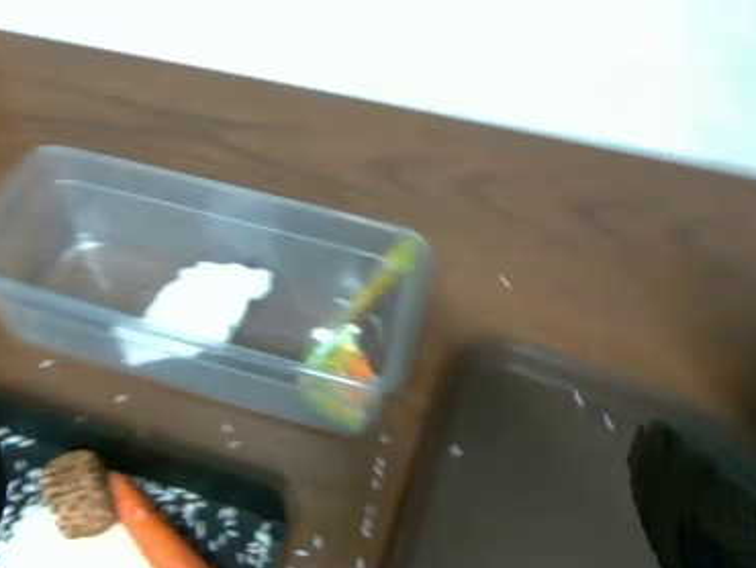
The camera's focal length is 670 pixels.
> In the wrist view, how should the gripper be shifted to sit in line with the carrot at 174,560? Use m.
0.088 left, then 0.286 down
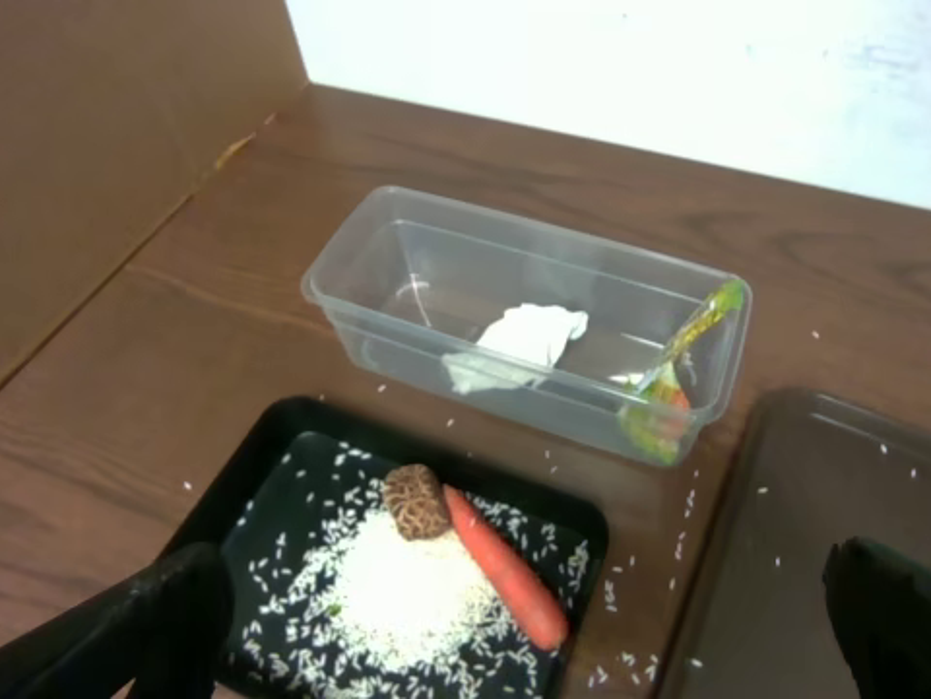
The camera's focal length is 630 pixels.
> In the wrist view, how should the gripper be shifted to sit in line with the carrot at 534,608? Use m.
0.001 right, then 0.247 down
